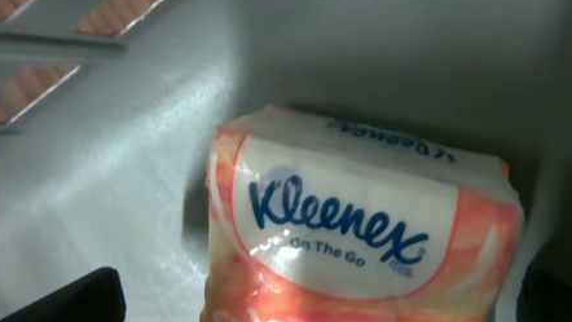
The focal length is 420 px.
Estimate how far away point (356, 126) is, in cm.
8.8
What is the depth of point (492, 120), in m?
0.089
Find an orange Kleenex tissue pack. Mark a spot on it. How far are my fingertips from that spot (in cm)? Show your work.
Where the fingertips would meet: at (314, 292), depth ≈ 9.5 cm
Orange Kleenex tissue pack: at (365, 216), depth ≈ 6.7 cm
Forward = object depth − fingertip depth = 6.7 − 9.5 = -2.8 cm
Right of the fingertips ≈ 0.8 cm
Down from the fingertips ≈ -2.2 cm
Total distance = √(forward² + right² + down²) = √((-2.8)² + 0.8² + (-2.2)²) = 3.6 cm
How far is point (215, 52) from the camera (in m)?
0.097
